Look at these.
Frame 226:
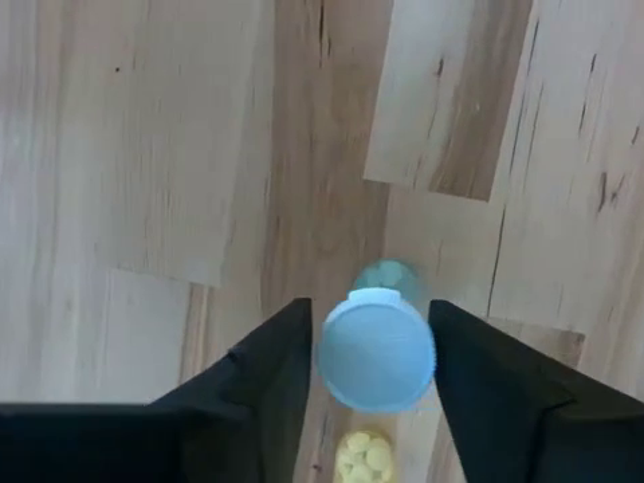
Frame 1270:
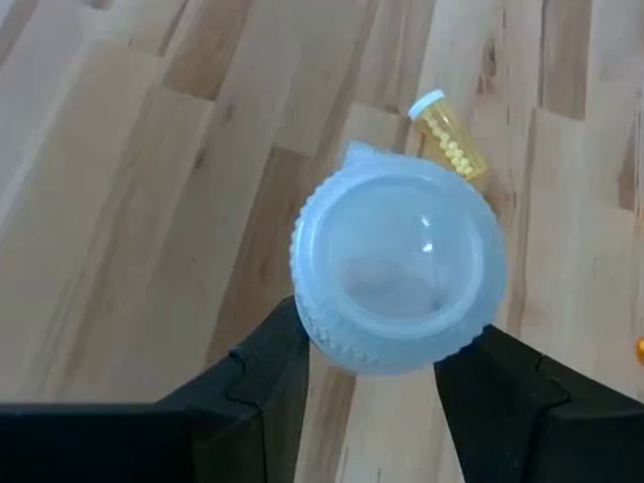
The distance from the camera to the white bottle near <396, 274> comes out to 8 centimeters.
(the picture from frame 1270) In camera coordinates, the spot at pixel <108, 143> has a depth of 28 centimeters.
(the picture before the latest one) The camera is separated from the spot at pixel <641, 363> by 16 centimeters.
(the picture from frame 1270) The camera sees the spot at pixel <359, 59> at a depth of 32 centimeters.
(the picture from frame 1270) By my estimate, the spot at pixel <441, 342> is 7 centimeters from the camera.
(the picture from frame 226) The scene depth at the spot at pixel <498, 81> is 15 centimeters.
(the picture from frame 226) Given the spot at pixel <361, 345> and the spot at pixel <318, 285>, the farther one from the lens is the spot at pixel <318, 285>.
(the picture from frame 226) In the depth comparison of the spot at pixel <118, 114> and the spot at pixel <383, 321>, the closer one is the spot at pixel <383, 321>.
